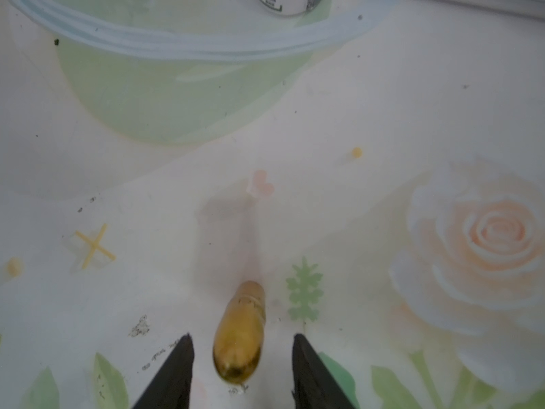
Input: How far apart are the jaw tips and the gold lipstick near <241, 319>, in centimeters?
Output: The Euclidean distance from the gripper fingertips to the gold lipstick near <241, 319> is 1.5cm.
